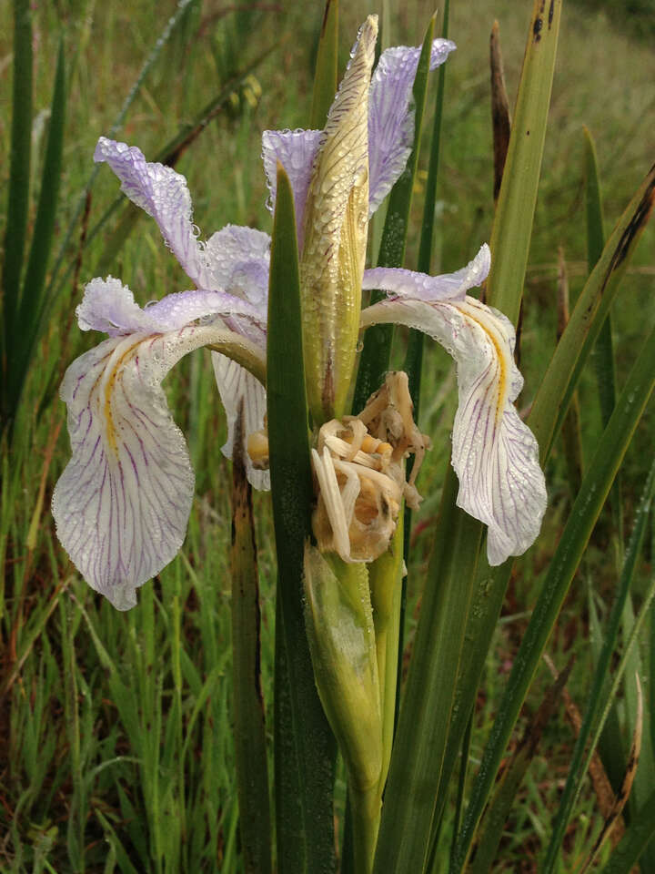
**Question:** From this photo, how wide is the iris flower @ (x=230, y=321)?
Options: 4 centimeters | 9 centimeters | 6 centimeters
**Answer:** 9 centimeters

**Question:** How long is the green bud sheath @ (x=337, y=238) at its longest point?
Options: 3 centimeters | 1 centimeter | 2 centimeters | 6 centimeters
**Answer:** 6 centimeters

**Question:** Tell me the width of the green bud sheath @ (x=337, y=238) in the real world.
Options: 2 centimeters | 4 centimeters | 1 centimeter | 9 centimeters
**Answer:** 1 centimeter

